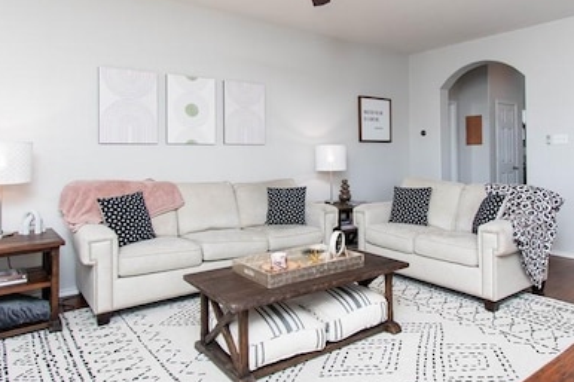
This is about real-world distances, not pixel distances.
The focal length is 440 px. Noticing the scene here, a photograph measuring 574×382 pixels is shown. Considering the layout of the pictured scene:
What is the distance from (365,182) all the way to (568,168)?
249 centimetres

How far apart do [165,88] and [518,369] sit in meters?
3.67

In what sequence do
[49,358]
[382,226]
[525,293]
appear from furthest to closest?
[382,226]
[525,293]
[49,358]

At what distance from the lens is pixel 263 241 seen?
12.7ft

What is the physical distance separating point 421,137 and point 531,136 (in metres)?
1.67

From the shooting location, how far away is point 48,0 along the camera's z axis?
12.2 feet

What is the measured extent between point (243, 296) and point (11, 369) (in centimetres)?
136

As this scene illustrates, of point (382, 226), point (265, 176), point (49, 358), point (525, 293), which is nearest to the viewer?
point (49, 358)

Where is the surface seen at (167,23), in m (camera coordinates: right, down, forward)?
(-1.14, -1.64, 4.29)

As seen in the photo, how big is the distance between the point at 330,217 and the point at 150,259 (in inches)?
67.4

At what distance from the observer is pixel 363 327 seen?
2819 millimetres

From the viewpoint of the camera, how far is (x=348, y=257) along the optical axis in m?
2.85

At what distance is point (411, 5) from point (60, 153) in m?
3.45

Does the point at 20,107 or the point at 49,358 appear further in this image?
the point at 20,107

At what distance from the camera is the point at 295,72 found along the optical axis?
517 cm

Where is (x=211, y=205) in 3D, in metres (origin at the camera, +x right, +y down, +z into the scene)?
(-0.67, 0.12, 4.23)

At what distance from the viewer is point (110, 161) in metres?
4.13

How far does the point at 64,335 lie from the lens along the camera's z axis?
3154 mm

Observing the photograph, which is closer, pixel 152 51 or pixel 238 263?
pixel 238 263

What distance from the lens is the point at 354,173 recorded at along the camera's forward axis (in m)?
5.86

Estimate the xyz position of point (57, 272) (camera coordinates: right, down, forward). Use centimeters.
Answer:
(-152, 53, 325)

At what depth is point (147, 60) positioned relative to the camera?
4.22 metres

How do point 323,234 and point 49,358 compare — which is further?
point 323,234
